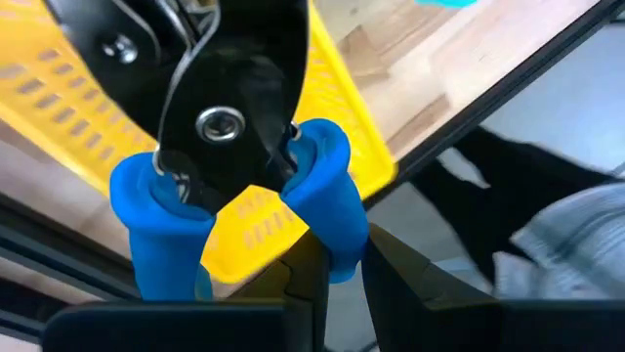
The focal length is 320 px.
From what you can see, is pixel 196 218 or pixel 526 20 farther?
pixel 526 20

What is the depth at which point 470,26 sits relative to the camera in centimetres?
20.3

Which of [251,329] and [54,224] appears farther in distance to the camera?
[54,224]

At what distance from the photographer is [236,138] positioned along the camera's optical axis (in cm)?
6.2

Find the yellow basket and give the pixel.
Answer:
[322, 107]

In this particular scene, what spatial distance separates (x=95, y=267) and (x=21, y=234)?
0.047 metres

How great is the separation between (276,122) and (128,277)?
0.757ft

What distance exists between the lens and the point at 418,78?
214mm

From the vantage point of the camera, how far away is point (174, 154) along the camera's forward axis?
63 millimetres

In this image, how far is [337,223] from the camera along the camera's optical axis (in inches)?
3.13

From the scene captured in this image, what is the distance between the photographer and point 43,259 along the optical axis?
207 millimetres

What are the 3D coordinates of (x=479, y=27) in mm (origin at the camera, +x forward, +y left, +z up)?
(206, -107, 99)

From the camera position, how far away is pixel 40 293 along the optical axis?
0.731 ft

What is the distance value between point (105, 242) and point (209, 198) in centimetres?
19.5

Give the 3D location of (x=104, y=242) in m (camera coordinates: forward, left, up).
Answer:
(0.216, 0.145, -0.044)

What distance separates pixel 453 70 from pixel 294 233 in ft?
0.510

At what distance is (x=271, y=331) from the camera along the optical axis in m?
0.036

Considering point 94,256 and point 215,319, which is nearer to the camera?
point 215,319
